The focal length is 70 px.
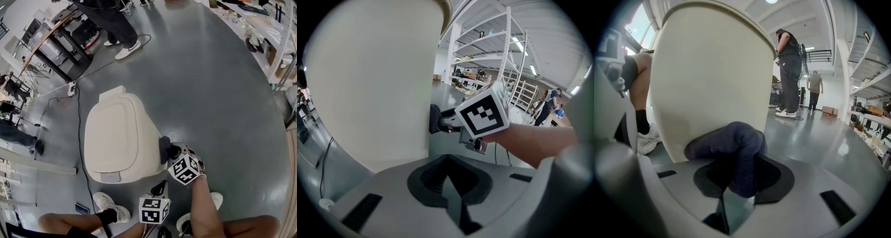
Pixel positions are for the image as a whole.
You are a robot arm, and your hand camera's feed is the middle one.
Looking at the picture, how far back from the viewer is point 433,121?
19.2 cm

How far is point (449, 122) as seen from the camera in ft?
0.518

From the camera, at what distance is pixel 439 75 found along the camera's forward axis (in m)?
2.742

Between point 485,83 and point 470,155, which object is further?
point 485,83

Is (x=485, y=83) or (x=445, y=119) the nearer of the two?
(x=445, y=119)

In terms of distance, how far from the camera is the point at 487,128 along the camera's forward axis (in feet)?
0.323

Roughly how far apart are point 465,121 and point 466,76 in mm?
2038

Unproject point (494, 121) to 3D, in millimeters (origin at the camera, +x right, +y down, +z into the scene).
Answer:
(70, 4, 89)

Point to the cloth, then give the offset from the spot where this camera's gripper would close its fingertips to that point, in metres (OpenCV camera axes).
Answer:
(434, 119), offset (-0.039, -0.054, 0.084)

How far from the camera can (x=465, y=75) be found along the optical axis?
5.839 ft

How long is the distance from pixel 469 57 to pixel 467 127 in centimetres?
190.5

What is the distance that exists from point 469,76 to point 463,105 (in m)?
2.044

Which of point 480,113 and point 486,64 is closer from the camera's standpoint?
point 480,113

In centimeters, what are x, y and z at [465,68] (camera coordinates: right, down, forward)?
(72.0, -184.3, 215.6)

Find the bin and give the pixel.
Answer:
(366,83)

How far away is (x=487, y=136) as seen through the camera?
0.142 m

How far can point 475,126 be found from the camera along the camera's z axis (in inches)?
4.26

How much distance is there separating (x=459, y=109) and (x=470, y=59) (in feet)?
5.308

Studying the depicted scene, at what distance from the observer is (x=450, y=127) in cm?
17.4
